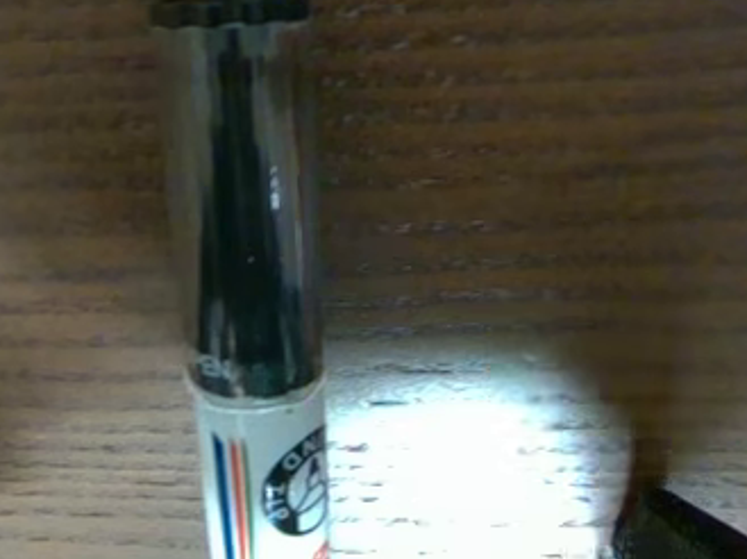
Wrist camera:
Query: Is the gap between the fingertips and the white marker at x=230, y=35 smaller than 8 cm? (Y/N)
Result: Y
